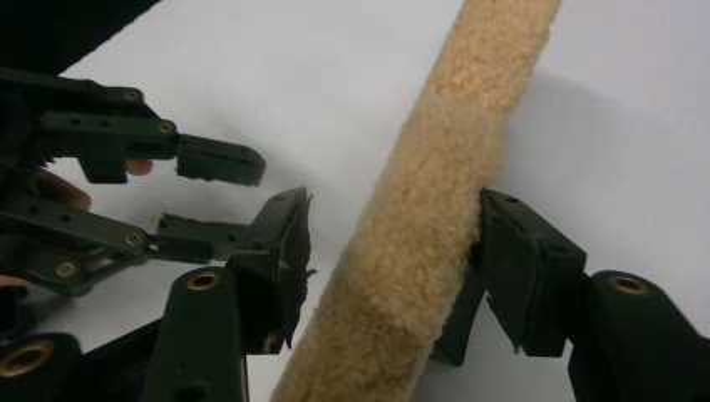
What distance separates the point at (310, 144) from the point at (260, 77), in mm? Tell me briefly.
The 3D distance between the point at (310, 144) and the point at (260, 77) comes to 90 mm.
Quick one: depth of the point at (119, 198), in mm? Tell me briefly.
The point at (119, 198) has a depth from the camera of 273 mm.
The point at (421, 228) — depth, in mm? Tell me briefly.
The point at (421, 228) has a depth from the camera of 86 mm.
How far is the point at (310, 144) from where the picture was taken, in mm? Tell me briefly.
The point at (310, 144) sits 265 mm from the camera.
